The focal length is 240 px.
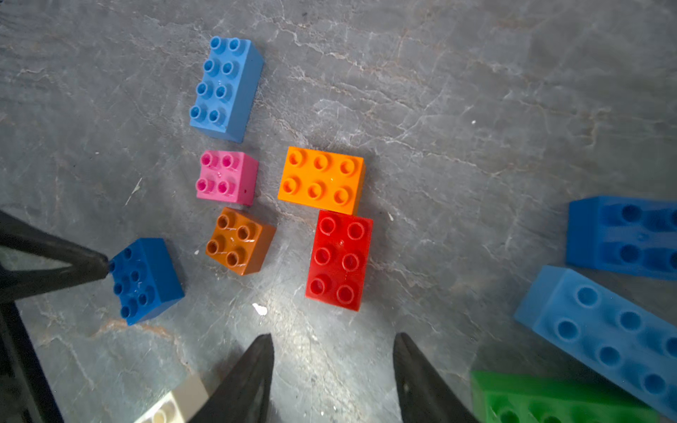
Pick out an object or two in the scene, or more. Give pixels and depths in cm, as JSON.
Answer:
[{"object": "dark blue square brick", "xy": [146, 280], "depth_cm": 16.2}]

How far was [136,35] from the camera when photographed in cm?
21.9

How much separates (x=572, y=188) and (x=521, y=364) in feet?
0.299

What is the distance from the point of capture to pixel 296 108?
171mm

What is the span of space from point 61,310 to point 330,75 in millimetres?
291

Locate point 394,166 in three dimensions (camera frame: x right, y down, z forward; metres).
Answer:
(0.039, -0.026, 0.151)

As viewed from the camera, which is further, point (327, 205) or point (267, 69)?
point (267, 69)

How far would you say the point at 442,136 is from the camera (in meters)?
0.146

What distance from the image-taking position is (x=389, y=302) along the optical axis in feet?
0.469

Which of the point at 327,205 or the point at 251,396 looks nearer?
the point at 251,396

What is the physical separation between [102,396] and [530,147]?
34.0 centimetres

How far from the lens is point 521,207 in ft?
0.432

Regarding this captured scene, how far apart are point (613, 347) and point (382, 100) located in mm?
158

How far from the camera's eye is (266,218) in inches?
6.60

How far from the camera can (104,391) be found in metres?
0.185

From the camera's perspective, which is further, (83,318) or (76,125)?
(76,125)

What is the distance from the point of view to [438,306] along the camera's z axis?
0.136 m

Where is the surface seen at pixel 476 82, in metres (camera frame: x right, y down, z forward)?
(0.088, -0.073, 0.144)
